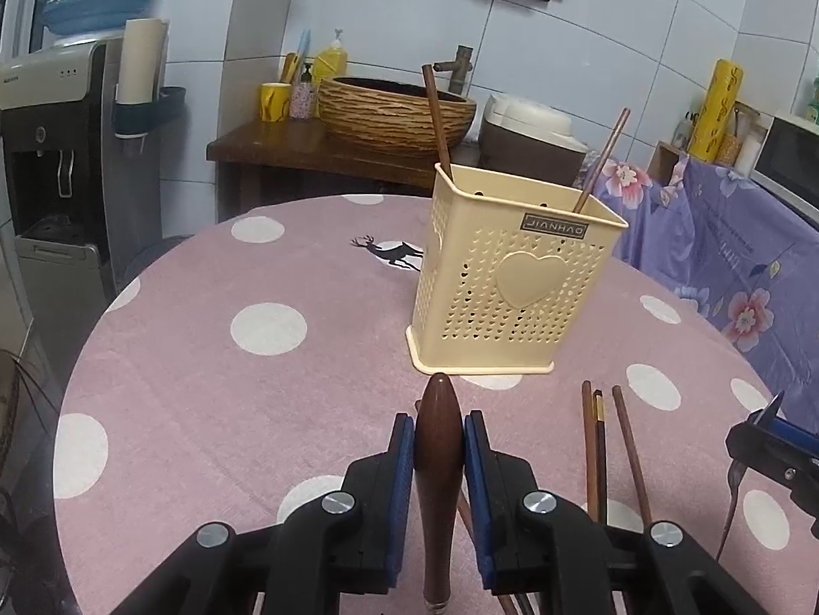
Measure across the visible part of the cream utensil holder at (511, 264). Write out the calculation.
Actual span ≈ 16.7 cm
Edge pixels: (499, 373), (534, 180)
Span in pixels = √((534 - 499)² + (373 - 180)²) = 196 px
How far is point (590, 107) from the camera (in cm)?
116.0
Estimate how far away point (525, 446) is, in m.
0.29
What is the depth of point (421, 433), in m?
0.12
